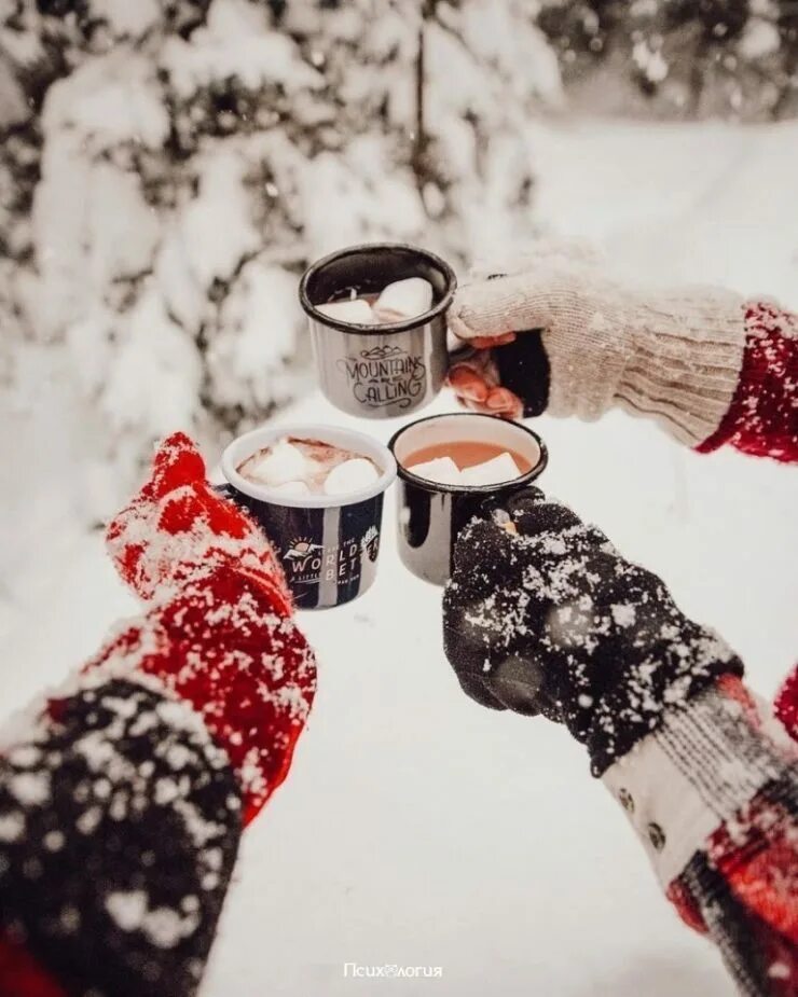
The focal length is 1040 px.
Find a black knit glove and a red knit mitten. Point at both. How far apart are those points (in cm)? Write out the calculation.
Black knit glove: pixel (571, 628), depth ≈ 47.3 cm
Red knit mitten: pixel (212, 618), depth ≈ 44.3 cm
Offset in the image plane ≈ 15.8 cm
Depth offset = 47.3 - 44.3 = 3.0 cm
Distance = √(offset in the image plane² + depth offset²) = √(15.8² + 3.0²) = 16.1 cm
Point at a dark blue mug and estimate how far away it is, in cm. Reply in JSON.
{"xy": [316, 522], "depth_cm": 56.5}
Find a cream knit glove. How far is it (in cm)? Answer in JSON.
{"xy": [614, 343], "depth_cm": 62.8}
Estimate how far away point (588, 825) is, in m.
0.573
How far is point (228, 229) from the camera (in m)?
0.829
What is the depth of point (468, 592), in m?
0.525
